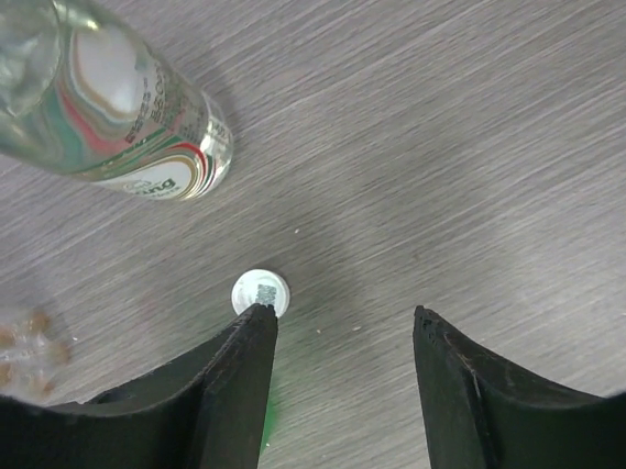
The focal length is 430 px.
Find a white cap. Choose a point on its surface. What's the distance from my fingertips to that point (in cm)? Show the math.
Where the fingertips would meet: at (343, 318), depth ≈ 14.9 cm
White cap: at (260, 286), depth ≈ 24.2 cm
Ahead = object depth - fingertip depth = 24.2 - 14.9 = 9.3 cm
Right of the fingertips ≈ -4.9 cm
Down from the fingertips ≈ -0.7 cm
Total distance = √(ahead² + right² + down²) = √(9.3² + (-4.9)² + (-0.7)²) = 10.5 cm
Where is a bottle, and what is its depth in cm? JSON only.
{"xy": [96, 110], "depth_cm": 14.6}
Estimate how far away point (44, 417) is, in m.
0.041
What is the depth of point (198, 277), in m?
0.253
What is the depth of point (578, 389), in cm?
22.4
